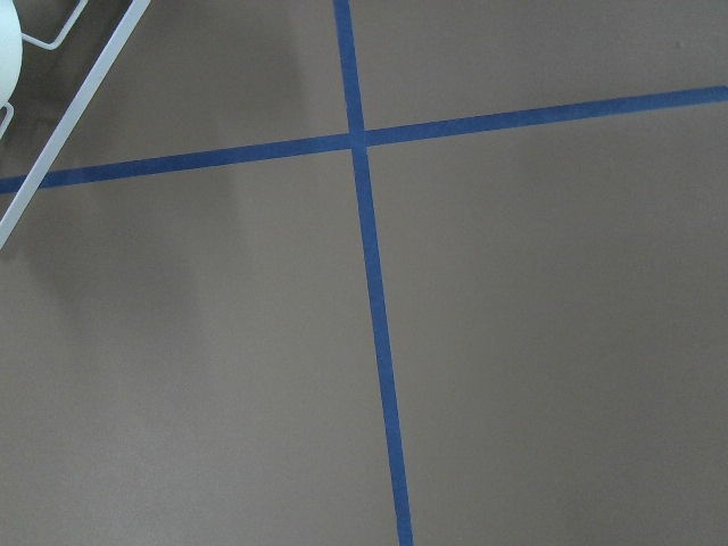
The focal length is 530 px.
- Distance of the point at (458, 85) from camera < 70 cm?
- yes
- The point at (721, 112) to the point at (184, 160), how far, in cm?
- About 34.3 cm, straight-line.
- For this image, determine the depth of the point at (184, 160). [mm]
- I'd estimate 340 mm.
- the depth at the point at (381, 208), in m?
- I'd say 0.342 m.
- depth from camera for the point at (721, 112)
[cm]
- 33.3 cm, roughly.
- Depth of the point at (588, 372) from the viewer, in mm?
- Its depth is about 350 mm.
